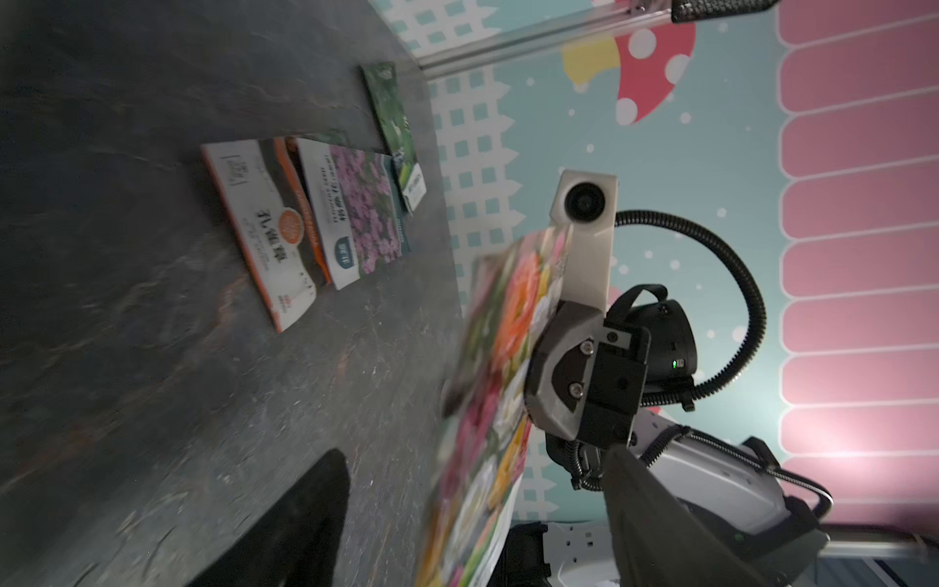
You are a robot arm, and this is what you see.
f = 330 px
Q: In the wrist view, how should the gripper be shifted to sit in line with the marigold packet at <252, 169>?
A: 5.5 inches to the left, 2.2 inches up
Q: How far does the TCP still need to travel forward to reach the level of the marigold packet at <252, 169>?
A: 6.0 inches
